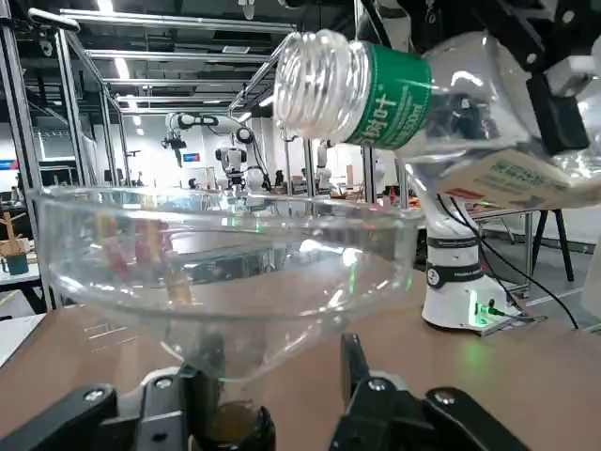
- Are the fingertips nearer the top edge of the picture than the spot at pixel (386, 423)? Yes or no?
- Yes.
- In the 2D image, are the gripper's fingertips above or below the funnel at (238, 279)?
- Below.
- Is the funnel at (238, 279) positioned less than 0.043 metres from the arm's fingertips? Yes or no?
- No.
